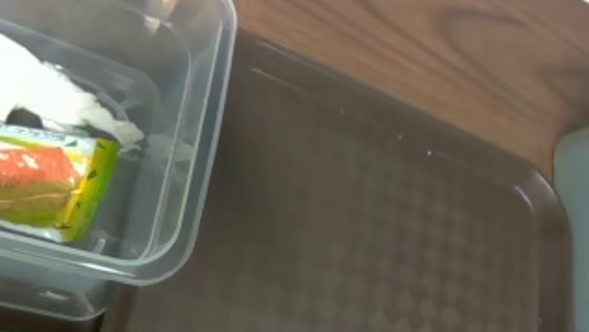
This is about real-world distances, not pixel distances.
d(the point at (160, 138), the point at (289, 156)): 94mm
which farther the point at (56, 56) or the point at (289, 156): the point at (289, 156)
the point at (4, 236) depth from viewpoint: 186mm
